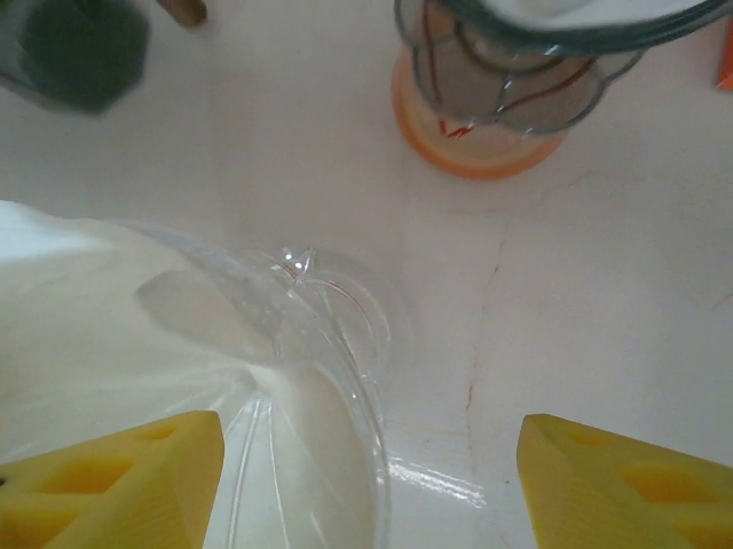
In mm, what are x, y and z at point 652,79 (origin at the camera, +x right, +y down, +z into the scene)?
(165, -112, 256)

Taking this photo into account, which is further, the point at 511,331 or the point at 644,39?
the point at 511,331

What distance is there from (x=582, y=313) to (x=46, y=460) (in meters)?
0.26

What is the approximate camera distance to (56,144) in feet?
0.95

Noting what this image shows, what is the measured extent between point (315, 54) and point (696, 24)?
21.8 centimetres

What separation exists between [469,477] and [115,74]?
0.32 metres

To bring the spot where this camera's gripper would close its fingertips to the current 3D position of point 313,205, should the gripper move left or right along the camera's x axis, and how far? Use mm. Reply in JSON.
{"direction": "left", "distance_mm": 32}

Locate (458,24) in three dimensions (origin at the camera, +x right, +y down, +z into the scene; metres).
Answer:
(0.037, -0.098, 0.175)

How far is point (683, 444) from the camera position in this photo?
0.833ft

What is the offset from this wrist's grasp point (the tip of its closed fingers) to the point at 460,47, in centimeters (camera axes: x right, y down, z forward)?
(3.6, -12.3, 8.1)

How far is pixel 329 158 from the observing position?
273mm

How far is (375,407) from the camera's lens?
10.62 inches

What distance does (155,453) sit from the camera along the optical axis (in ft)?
0.23

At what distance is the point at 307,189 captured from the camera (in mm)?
274

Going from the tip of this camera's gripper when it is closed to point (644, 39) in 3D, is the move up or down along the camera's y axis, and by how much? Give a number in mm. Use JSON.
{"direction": "up", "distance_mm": 87}

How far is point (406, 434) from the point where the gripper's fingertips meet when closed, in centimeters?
18.7

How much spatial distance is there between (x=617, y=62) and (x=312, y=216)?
0.564ft

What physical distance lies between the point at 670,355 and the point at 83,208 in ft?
1.21

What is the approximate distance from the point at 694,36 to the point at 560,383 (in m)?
0.21

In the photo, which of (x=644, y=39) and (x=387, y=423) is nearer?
(x=644, y=39)

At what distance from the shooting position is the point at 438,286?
10.52 inches

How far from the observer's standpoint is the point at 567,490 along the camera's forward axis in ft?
0.24

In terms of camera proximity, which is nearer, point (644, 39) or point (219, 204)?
point (644, 39)

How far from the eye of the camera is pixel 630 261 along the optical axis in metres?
0.26

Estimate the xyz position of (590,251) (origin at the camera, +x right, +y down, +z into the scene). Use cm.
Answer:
(13.1, -1.4, 25.9)
